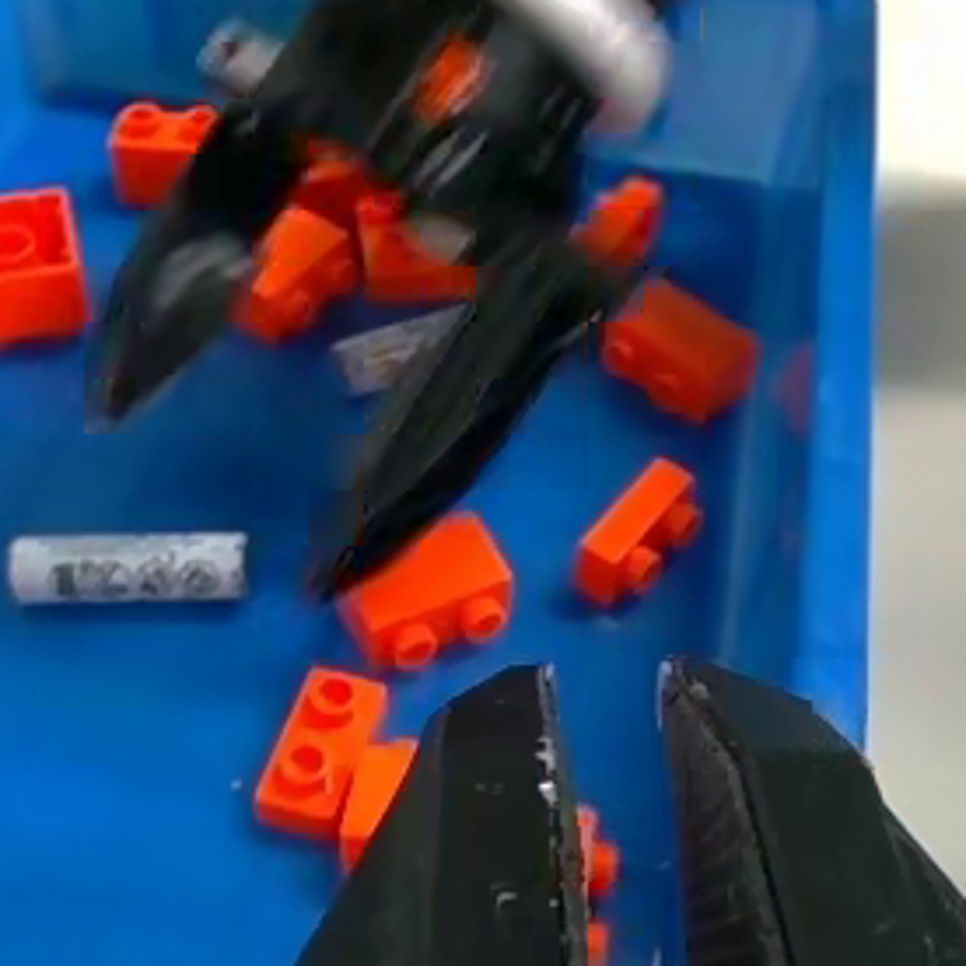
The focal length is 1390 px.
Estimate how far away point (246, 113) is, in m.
0.269
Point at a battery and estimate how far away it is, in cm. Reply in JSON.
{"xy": [131, 568], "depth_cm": 26.8}
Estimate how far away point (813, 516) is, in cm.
22.4
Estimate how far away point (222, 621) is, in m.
0.273
